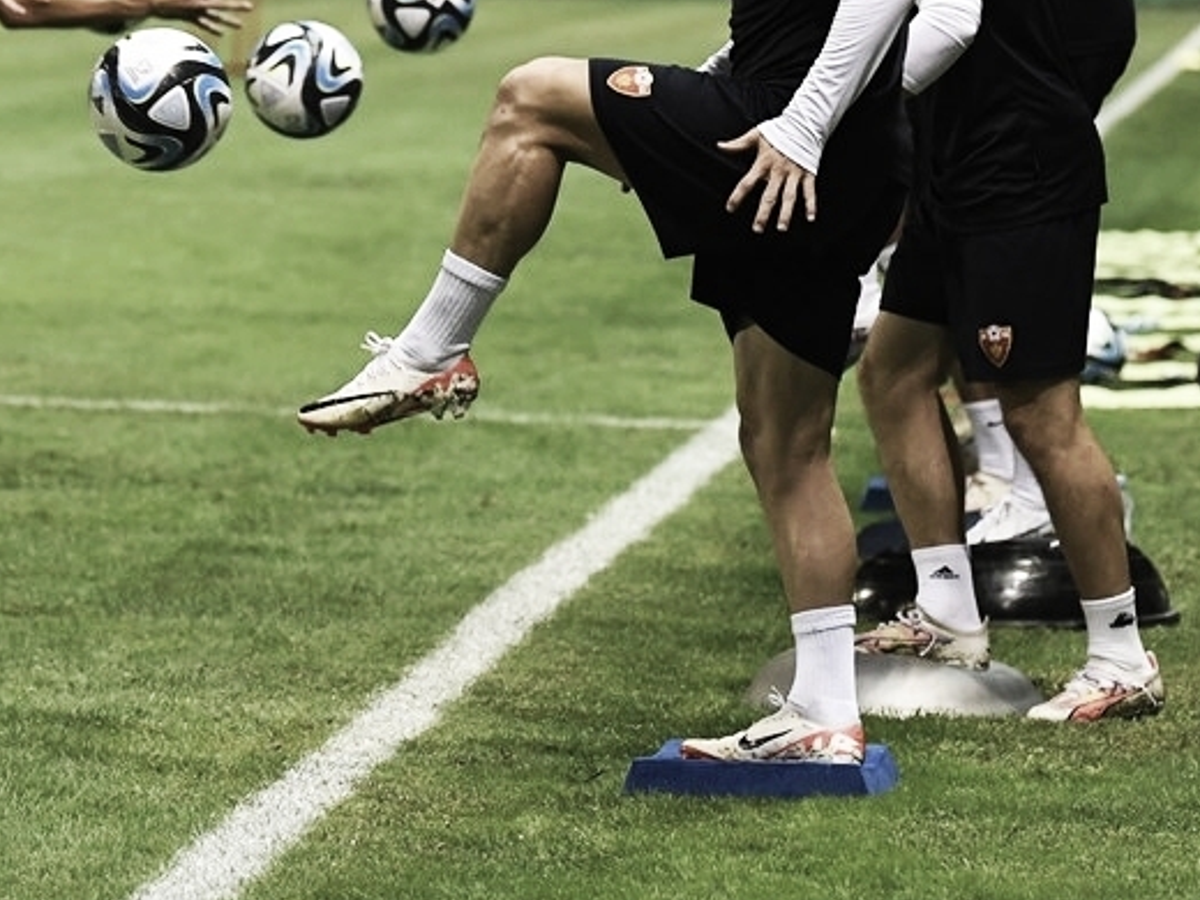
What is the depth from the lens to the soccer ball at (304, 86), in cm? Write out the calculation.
Opposite edges: (304, 20), (304, 139)
Physical size across the line of sight ≈ 30.8 cm
Apparent size = 139 − 20 = 119 px
Focal length ≈ 6920 px
Depth = focal length × physical size ÷ apparent size = 6920 × 30.8 ÷ 119 = 1791.1 cm
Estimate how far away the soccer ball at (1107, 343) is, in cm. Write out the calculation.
Opposite edges: (1097, 302), (1087, 383)
Physical size across the line of sight ≈ 25.6 cm
Apparent size = √((1097 − 1087)² + (383 − 302)²) = 82 px
Depth = focal length × physical size ÷ apparent size = 6920 × 25.6 ÷ 82 = 2160.4 cm
